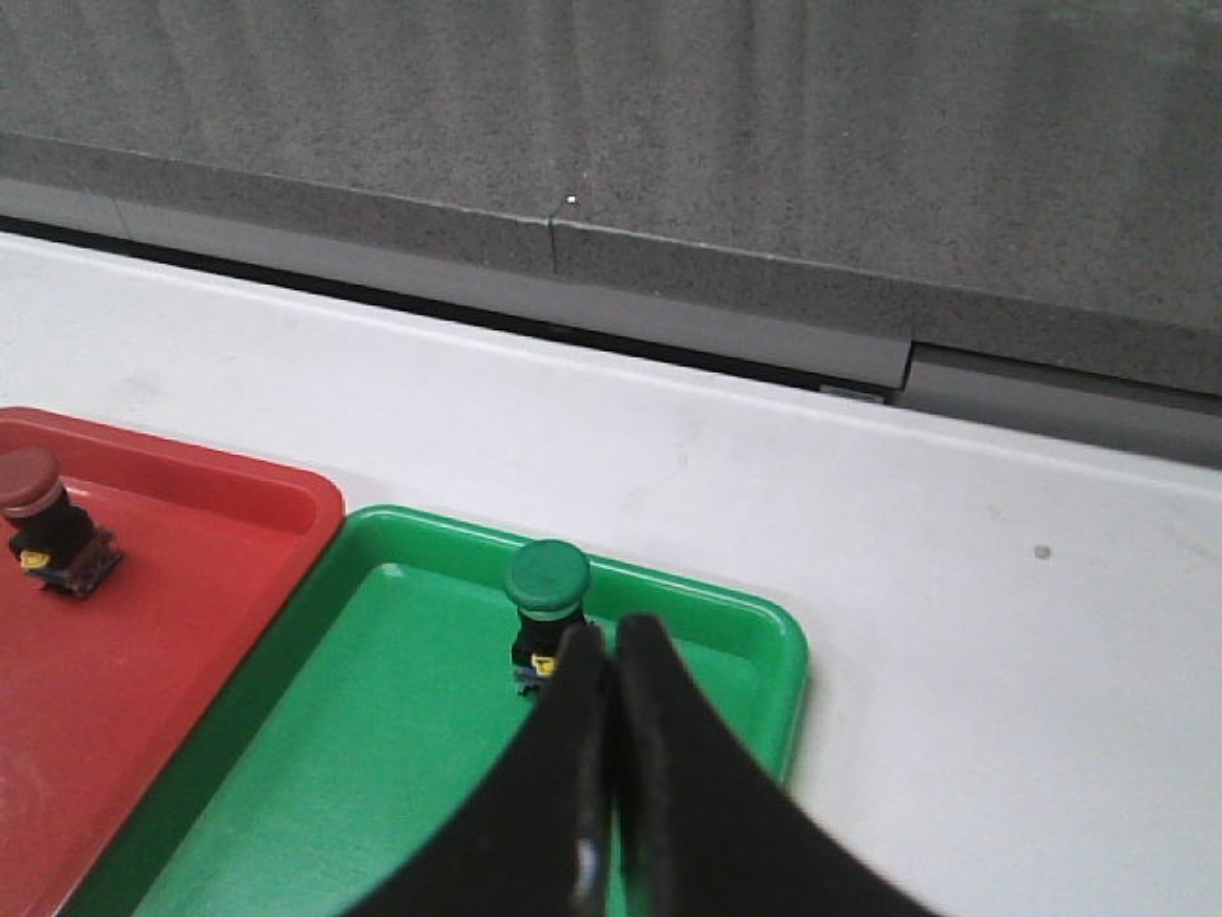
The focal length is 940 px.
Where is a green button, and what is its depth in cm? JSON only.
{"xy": [548, 572], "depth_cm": 39.8}
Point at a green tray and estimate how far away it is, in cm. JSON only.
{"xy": [316, 791], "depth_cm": 41.2}
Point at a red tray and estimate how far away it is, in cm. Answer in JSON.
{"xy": [111, 673], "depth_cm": 45.8}
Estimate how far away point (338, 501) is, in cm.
50.0
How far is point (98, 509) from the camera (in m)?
0.539
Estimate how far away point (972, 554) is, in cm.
49.9
